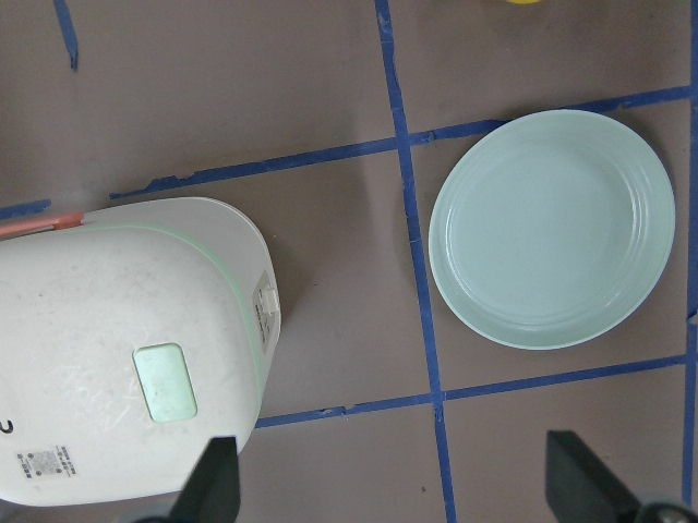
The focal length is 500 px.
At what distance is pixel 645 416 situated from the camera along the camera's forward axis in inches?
19.05

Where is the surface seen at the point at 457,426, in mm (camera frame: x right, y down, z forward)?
(98, 163, 486)

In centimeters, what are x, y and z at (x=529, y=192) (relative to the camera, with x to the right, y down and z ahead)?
(14.4, -5.5, 41.7)

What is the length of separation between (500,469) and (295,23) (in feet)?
1.471

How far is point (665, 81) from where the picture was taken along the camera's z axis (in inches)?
15.71

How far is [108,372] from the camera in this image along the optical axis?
0.869ft

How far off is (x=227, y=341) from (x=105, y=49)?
273 millimetres

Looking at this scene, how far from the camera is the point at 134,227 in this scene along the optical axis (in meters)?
0.267

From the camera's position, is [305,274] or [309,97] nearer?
[309,97]

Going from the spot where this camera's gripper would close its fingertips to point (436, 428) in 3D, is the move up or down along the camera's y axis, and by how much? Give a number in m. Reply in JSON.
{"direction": "down", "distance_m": 0.105}

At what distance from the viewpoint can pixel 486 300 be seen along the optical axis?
43.8 cm

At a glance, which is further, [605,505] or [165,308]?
[165,308]

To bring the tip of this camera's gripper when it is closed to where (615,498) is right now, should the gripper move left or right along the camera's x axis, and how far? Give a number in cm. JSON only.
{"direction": "right", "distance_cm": 4.7}

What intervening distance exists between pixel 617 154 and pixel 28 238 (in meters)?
0.413

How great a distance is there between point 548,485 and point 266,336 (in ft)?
0.750

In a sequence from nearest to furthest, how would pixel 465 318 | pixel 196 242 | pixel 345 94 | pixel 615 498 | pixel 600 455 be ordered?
pixel 615 498, pixel 196 242, pixel 345 94, pixel 465 318, pixel 600 455

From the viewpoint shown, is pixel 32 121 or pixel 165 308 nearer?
pixel 165 308

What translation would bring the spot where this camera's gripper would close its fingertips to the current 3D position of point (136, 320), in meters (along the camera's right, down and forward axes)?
(-0.123, -0.028, 0.099)

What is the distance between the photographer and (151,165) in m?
0.417

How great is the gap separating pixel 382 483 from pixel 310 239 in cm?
26.0

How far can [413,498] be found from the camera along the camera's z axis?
509 mm

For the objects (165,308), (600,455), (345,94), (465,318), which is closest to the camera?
(165,308)

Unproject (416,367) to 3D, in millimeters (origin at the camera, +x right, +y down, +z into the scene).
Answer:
(56, 102, 469)

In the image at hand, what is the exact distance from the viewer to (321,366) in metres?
0.469

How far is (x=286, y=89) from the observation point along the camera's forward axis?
40.1cm

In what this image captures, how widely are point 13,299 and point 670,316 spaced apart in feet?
1.646

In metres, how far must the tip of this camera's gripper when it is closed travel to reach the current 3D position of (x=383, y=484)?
0.384
